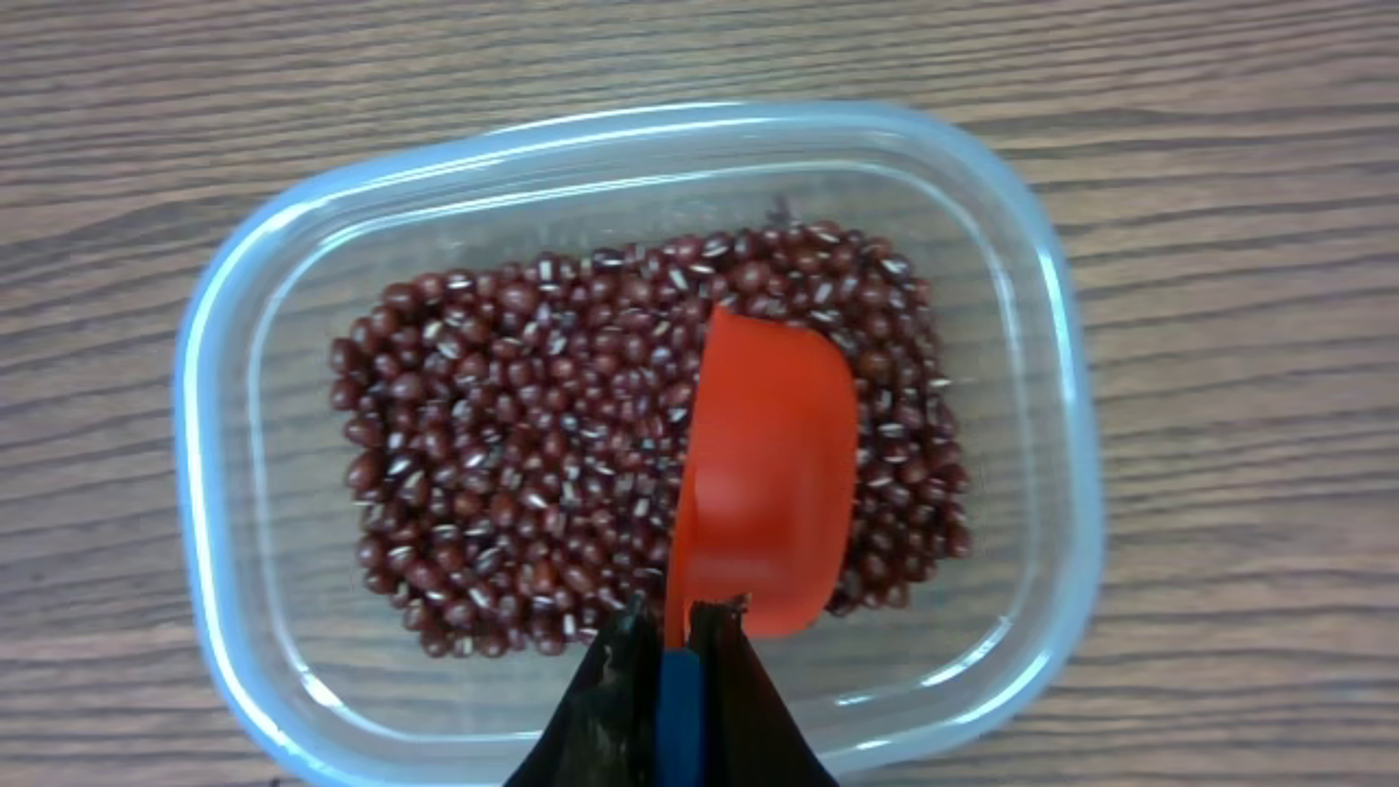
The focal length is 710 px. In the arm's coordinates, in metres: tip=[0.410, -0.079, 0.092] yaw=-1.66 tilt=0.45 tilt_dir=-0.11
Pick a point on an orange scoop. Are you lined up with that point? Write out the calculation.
Orange scoop: pixel (770, 462)
Spot straight below the gripper: (692, 607)
Offset right in the picture ≈ 0.013 m
Offset up in the picture ≈ 0.024 m
Picture right, in the arm's axes = (cos(yaw), sin(yaw)) = (cos(-1.66), sin(-1.66)) = (-0.089, -0.996)
Picture up, in the arm's axes = (-sin(yaw), cos(yaw)) = (0.996, -0.089)
Move = offset right × picture right + offset up × picture up = 0.013 × (-0.089, -0.996) + 0.024 × (0.996, -0.089) = (0.023, -0.015) m
Target = tip + move = (0.410, -0.079) + (0.023, -0.015) = (0.433, -0.094) m
Distance to move = √(0.023² + (-0.015)²) = 0.027 m
Lined up (within 0.02 m)? 0.027 ≥ 0.02, so no
